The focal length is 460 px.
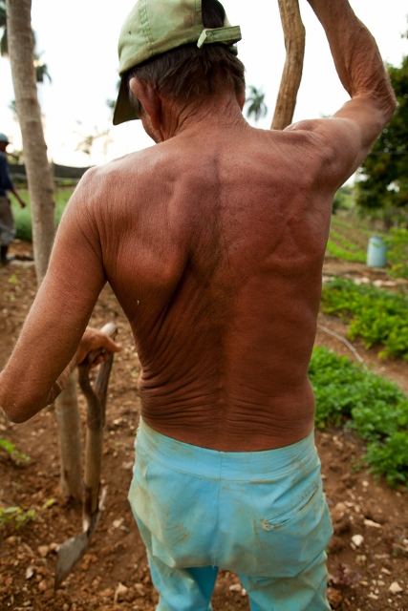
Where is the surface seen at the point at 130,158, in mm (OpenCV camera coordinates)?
(-179, -359, 1124)

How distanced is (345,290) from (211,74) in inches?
306

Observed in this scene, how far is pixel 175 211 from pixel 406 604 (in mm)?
2441

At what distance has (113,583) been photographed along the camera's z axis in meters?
2.44

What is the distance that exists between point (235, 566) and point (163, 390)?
565 mm

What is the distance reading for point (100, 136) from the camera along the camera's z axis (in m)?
28.7

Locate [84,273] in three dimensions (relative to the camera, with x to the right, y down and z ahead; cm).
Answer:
(-28, -8, 110)

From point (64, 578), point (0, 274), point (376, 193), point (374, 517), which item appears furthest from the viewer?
point (376, 193)

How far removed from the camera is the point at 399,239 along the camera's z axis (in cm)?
714

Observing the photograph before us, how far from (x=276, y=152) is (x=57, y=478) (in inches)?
107

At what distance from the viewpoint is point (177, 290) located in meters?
1.16

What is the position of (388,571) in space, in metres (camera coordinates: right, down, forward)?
(1.03, 1.48, 2.57)

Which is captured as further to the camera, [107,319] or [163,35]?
[107,319]

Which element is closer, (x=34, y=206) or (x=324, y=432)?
(x=34, y=206)

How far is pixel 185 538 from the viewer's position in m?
1.36

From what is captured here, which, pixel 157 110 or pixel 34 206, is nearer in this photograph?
pixel 157 110

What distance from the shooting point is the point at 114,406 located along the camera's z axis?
4.00 metres

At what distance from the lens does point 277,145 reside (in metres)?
1.17

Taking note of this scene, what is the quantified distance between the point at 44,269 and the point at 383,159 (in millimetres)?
11432

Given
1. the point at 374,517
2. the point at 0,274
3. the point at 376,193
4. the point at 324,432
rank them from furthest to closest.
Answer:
the point at 376,193 > the point at 0,274 > the point at 324,432 > the point at 374,517

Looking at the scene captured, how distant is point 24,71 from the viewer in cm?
218

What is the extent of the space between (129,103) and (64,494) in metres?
2.37

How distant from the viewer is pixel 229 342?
3.96 ft
